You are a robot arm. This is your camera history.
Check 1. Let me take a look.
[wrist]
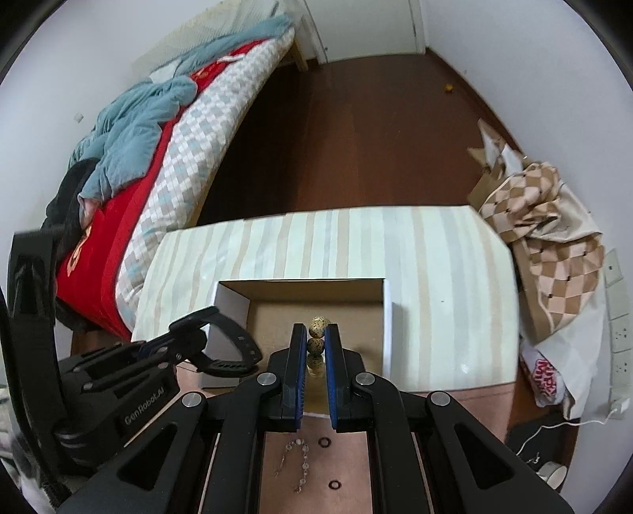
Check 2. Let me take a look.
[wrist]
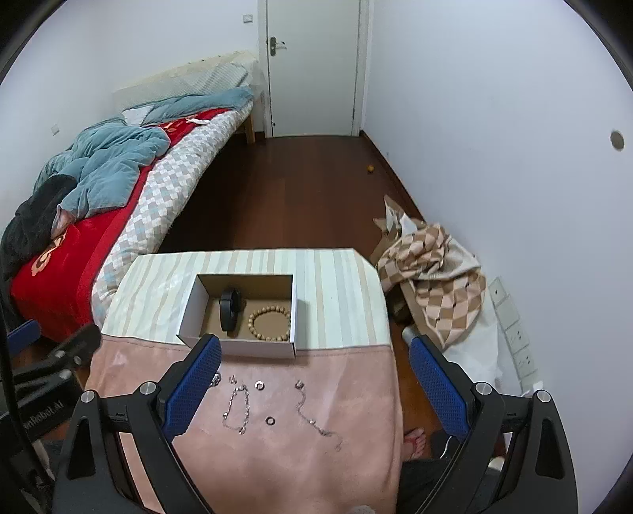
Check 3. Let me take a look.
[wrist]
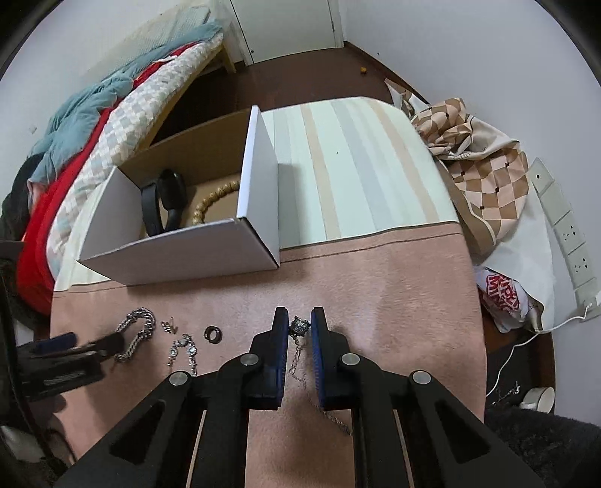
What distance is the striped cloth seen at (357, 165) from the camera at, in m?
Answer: 0.200
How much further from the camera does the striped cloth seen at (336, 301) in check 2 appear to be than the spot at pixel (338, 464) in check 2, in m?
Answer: 0.178
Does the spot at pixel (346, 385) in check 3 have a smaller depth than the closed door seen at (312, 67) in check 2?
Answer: Yes.
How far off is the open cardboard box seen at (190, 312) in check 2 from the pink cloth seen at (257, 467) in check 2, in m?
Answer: 0.262
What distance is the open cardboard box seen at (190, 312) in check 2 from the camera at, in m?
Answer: 0.356
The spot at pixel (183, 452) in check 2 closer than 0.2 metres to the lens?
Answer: No.
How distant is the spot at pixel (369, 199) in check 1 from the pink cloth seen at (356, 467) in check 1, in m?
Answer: 0.809
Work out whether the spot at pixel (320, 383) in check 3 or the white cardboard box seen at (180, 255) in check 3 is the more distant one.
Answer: white cardboard box seen at (180, 255) in check 3
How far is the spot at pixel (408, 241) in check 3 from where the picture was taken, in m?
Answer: 0.162
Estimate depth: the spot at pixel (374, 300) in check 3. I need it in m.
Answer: 0.150
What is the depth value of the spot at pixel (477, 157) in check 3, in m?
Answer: 0.415
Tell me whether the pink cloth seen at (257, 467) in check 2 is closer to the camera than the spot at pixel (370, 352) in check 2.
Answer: Yes.
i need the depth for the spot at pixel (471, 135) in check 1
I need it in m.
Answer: 0.836
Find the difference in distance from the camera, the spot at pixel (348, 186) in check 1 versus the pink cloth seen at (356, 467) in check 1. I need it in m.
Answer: 0.698
